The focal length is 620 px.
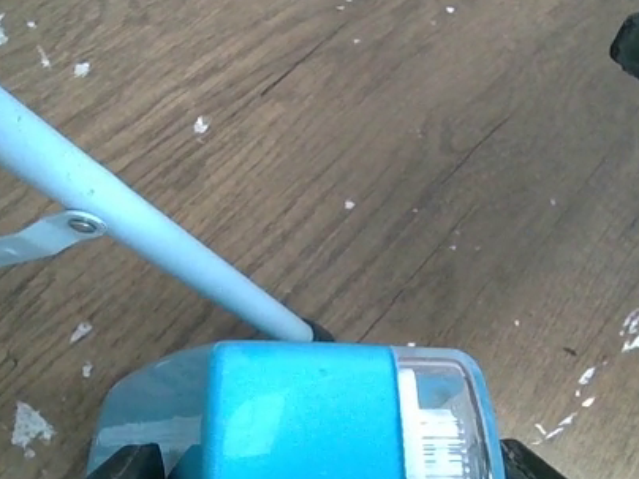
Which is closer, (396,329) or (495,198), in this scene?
(396,329)

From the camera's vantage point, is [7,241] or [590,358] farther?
[590,358]

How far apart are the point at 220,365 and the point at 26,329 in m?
0.217

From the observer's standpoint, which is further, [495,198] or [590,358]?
[495,198]

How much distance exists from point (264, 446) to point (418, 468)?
0.019 meters

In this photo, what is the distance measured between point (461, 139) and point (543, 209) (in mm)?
60

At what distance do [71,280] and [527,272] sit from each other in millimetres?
226

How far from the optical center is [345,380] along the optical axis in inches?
3.09

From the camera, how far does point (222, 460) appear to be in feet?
0.234

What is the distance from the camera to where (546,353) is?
31.1cm

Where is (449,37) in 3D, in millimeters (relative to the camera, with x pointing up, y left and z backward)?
(122, -79, -378)

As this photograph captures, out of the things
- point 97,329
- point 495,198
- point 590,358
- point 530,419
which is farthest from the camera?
point 495,198

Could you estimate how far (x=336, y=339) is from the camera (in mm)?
297

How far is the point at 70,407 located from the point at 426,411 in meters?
0.215

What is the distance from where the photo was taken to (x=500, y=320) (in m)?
0.312

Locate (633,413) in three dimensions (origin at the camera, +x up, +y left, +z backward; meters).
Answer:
(-0.088, -0.158, -0.308)

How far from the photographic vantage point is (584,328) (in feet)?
1.053

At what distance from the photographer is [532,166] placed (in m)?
0.354

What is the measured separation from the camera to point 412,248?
0.317 m

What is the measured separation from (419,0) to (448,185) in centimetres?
12.7

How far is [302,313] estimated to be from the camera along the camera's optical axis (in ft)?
0.954

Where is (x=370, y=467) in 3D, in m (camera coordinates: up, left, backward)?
(-0.027, -0.006, -0.073)

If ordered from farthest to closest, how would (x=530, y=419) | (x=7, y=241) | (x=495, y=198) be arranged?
1. (x=495, y=198)
2. (x=530, y=419)
3. (x=7, y=241)
